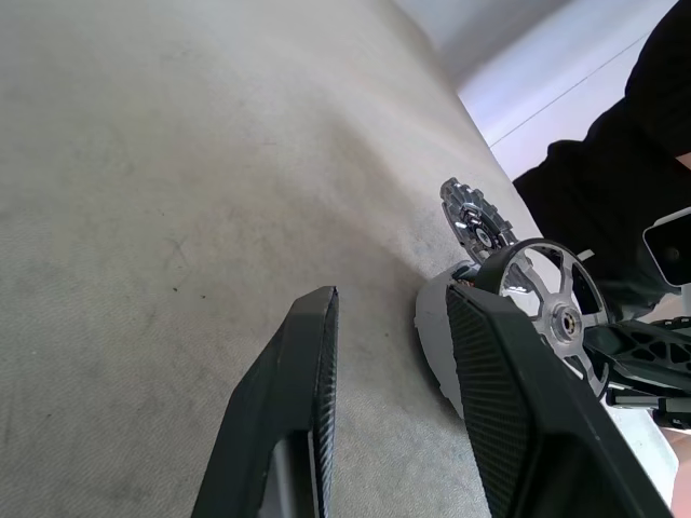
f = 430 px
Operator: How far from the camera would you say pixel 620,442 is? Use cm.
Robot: Maybe 6.2 cm.
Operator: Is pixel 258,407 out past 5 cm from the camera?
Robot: Yes
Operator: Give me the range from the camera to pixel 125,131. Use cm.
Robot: 13.3 cm or so.
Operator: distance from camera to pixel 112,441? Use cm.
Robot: Somewhere near 8.5 cm.
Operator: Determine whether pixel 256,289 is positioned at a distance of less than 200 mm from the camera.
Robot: Yes
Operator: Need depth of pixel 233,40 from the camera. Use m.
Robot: Its depth is about 0.214 m.
